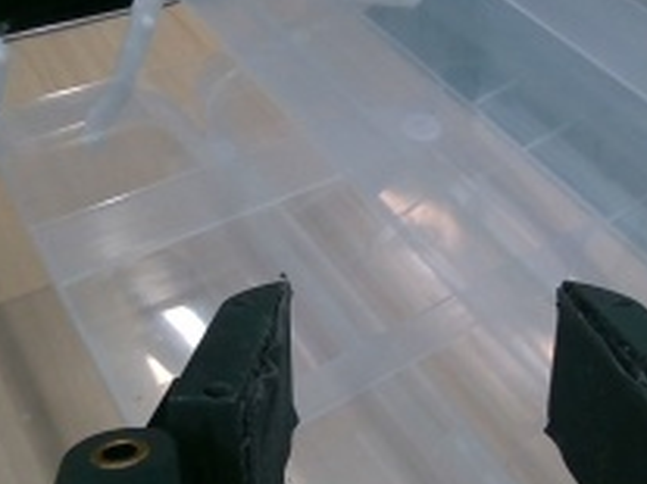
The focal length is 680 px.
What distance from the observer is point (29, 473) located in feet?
0.981

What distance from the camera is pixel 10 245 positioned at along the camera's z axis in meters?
0.389

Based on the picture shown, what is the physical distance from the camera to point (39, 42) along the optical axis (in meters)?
0.527

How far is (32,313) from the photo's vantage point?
35.9 centimetres

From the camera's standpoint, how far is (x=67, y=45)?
0.525m

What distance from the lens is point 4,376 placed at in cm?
33.2
